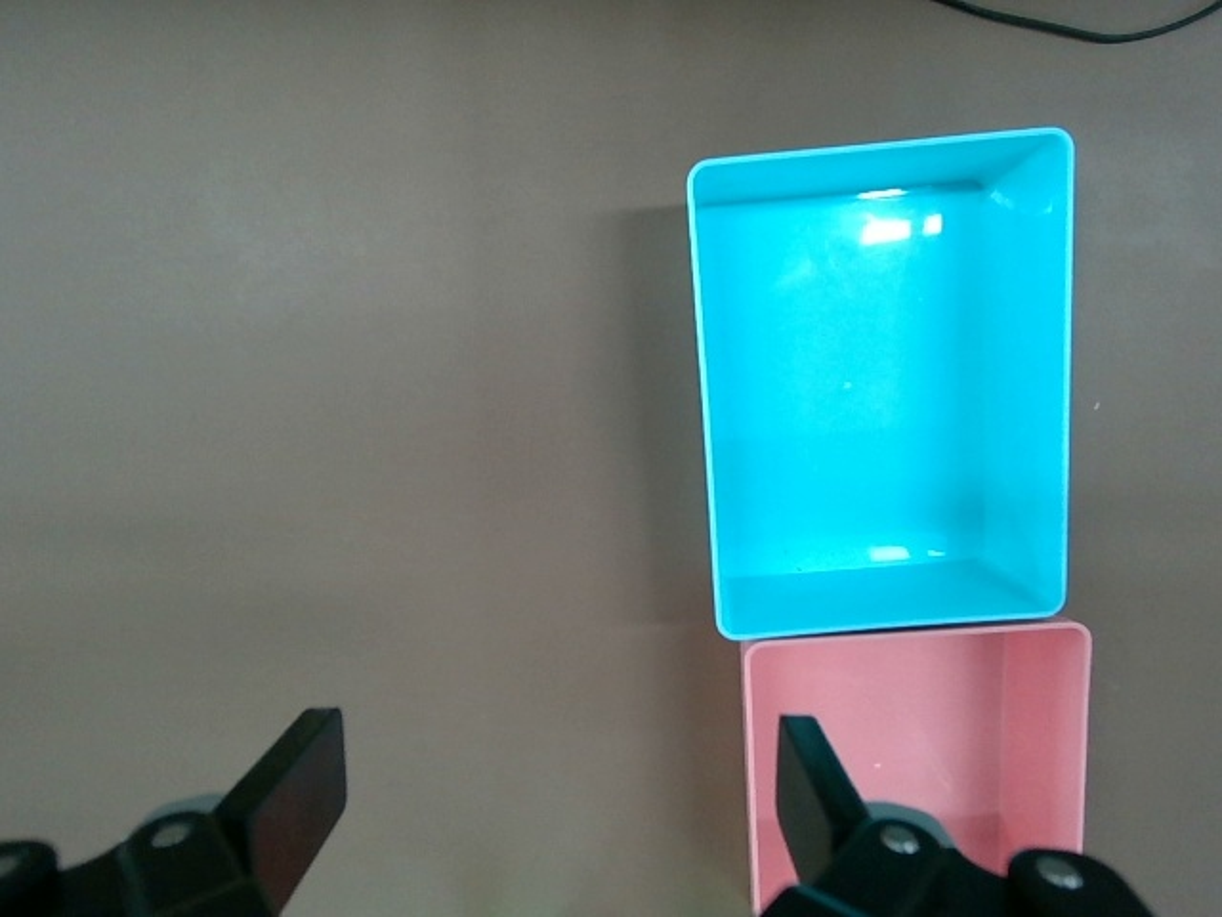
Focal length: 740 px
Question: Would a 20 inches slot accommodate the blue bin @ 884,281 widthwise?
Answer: yes

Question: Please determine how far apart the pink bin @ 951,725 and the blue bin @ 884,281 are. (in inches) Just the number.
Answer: 14.8

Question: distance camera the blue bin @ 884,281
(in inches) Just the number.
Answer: 22.4

